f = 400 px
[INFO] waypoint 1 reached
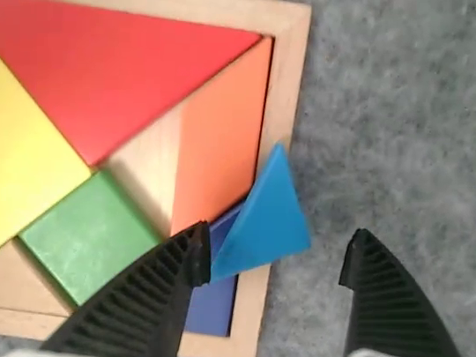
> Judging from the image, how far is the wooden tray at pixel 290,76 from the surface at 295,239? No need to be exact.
around 2 in
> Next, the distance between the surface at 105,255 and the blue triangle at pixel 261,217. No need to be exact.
around 2 in
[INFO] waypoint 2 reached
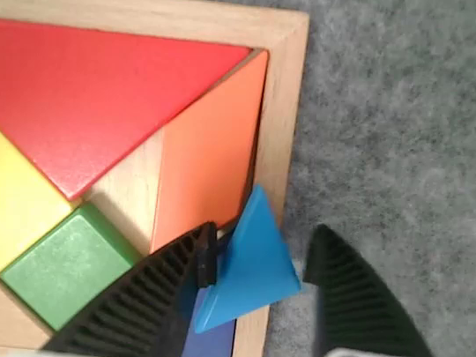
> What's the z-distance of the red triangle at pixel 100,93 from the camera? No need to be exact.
around 4 in
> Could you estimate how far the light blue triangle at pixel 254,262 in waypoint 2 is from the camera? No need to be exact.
around 4 in
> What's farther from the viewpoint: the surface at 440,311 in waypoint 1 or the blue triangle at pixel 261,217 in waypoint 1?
the surface at 440,311 in waypoint 1
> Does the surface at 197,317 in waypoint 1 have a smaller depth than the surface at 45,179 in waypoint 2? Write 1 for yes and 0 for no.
0
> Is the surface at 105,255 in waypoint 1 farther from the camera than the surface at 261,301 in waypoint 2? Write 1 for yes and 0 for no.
1
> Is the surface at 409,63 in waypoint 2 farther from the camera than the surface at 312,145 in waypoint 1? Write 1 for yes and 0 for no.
0
